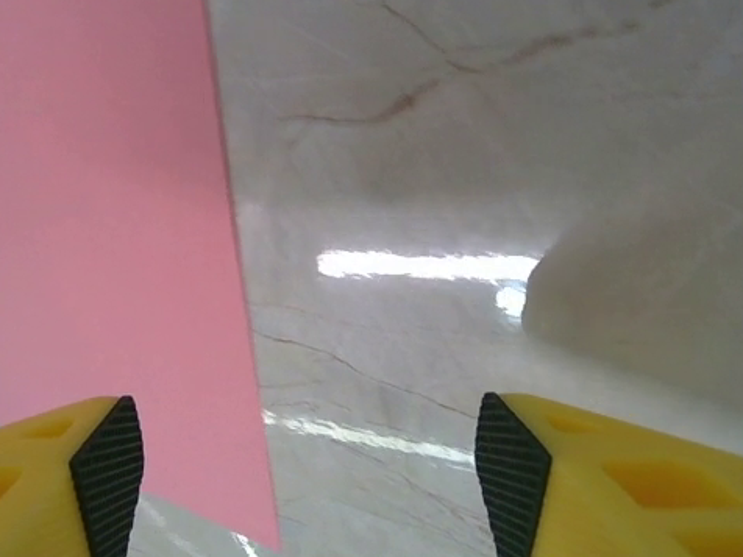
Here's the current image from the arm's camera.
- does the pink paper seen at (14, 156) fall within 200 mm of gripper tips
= Yes.
